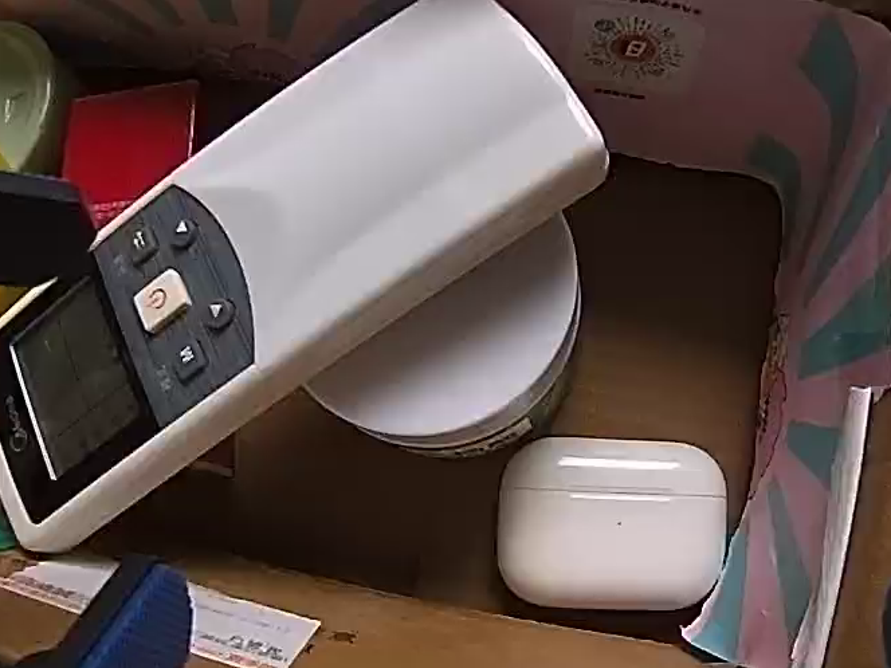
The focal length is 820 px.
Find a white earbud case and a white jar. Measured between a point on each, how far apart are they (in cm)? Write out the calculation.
White earbud case: at (611, 517), depth ≈ 19.4 cm
White jar: at (475, 357), depth ≈ 17.3 cm
Gap in the image plane ≈ 5.1 cm
Depth gap = 19.4 − 17.3 = 2.1 cm
Total distance = √(gap in the image plane² + depth gap²) = √(5.1² + 2.1²) = 5.5 cm
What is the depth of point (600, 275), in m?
0.226
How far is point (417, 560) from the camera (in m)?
0.210
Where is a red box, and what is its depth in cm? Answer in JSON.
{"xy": [128, 136], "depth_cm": 19.9}
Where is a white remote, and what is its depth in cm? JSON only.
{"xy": [316, 251], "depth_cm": 15.9}
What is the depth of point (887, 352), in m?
0.137
